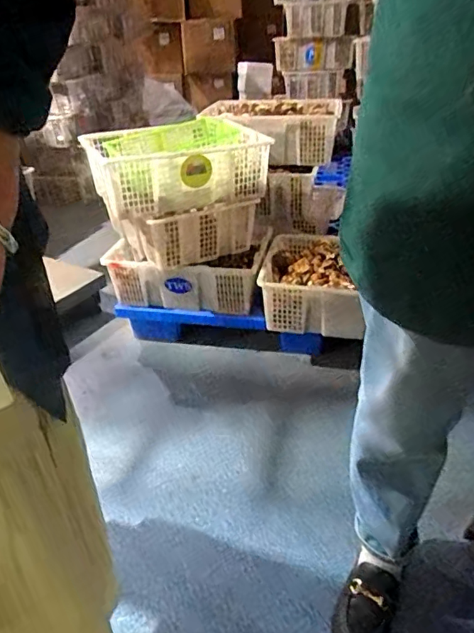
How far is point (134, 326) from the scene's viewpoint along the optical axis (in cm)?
153.7

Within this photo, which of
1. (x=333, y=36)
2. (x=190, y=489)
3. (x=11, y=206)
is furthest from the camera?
(x=333, y=36)

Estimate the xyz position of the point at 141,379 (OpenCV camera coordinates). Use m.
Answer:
(-0.276, 0.181, 1.429)

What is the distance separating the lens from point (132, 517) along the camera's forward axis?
1.04 m

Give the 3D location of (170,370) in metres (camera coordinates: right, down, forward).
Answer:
(-0.194, 0.159, 1.445)

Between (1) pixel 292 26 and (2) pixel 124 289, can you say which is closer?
(2) pixel 124 289

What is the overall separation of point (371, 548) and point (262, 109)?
1.37 metres

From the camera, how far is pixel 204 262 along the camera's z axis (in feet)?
4.60

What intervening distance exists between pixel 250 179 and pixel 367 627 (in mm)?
1065

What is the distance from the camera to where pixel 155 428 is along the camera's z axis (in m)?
1.28

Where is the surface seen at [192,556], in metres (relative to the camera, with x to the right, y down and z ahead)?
(-0.089, 0.473, 0.975)

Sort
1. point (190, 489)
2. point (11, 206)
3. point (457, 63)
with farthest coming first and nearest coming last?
point (190, 489)
point (11, 206)
point (457, 63)

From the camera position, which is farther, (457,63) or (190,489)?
(190,489)

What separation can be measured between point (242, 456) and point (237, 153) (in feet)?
2.59

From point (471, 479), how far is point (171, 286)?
0.88 m

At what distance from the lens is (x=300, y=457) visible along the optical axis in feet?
3.79

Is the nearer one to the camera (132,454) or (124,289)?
(132,454)

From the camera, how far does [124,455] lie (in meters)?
1.20

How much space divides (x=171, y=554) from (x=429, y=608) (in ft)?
1.58

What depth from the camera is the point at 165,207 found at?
1.30m

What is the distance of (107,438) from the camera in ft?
4.10

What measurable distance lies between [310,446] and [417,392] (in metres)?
0.68

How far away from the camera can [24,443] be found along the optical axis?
523mm
